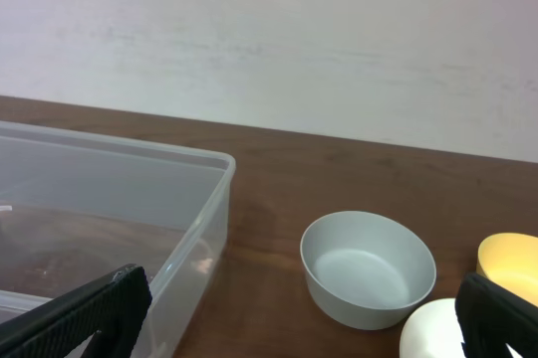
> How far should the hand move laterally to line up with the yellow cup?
right by 0.235 m
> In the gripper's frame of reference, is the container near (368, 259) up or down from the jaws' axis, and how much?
down by 0.150 m
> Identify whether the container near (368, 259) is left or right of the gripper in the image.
right
